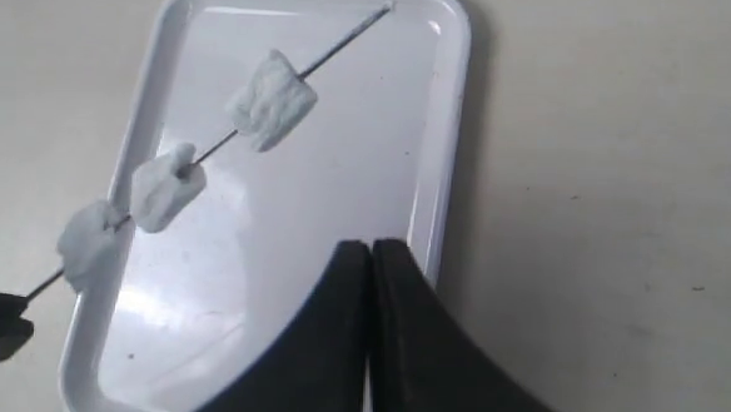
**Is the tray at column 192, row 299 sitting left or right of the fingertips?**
I'm going with left.

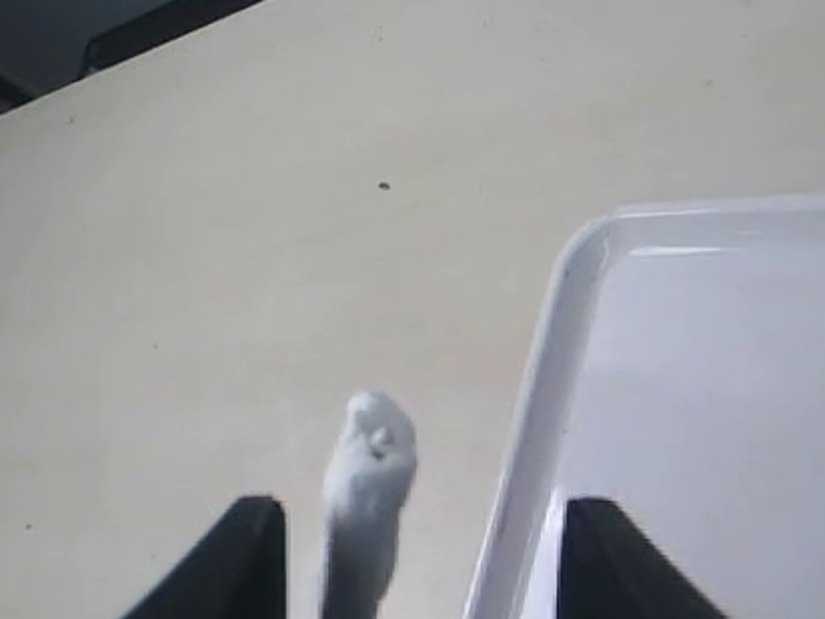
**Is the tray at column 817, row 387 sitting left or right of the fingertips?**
I'm going with right.

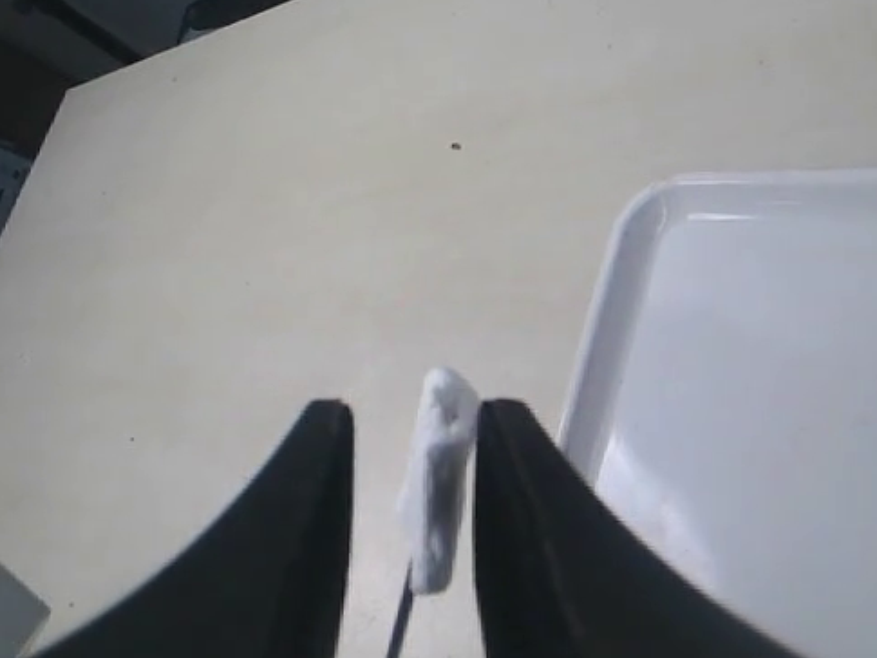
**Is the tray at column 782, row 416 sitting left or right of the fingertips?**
I'm going with right.

